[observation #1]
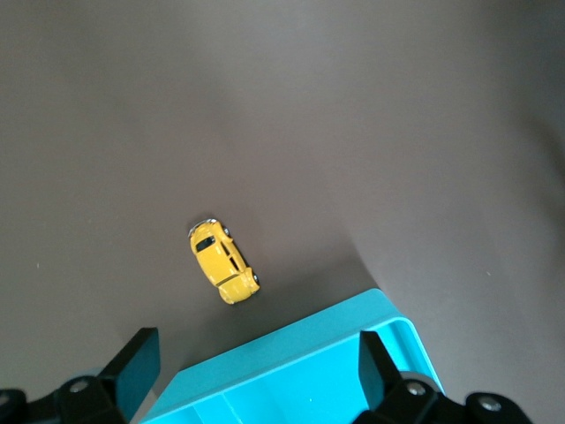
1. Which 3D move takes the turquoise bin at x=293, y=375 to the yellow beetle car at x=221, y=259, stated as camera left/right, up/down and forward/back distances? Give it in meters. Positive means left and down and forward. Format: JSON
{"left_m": 0.085, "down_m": -0.164, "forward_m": -0.063}
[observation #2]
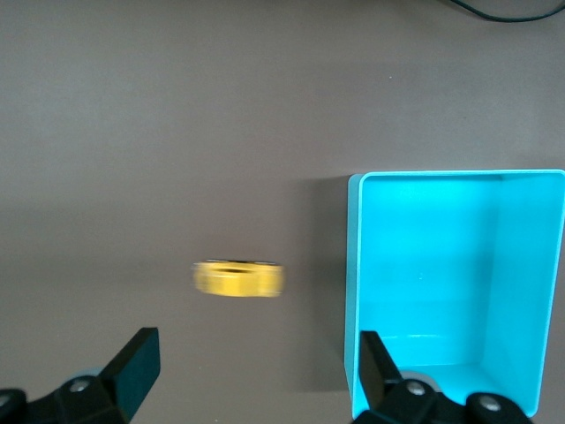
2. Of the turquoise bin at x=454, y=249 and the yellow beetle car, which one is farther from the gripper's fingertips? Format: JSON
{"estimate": "turquoise bin"}
